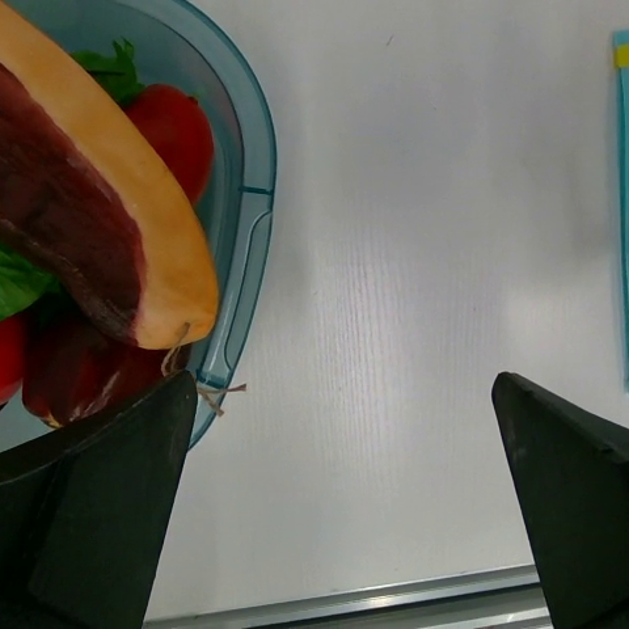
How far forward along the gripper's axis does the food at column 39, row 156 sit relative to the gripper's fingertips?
113 millimeters
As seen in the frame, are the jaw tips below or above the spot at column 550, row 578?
above
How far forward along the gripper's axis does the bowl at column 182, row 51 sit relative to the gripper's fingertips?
168 millimeters
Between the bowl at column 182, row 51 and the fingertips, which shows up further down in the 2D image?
the fingertips
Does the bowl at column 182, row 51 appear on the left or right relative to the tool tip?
left
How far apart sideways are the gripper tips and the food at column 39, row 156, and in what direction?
136 millimeters to the left
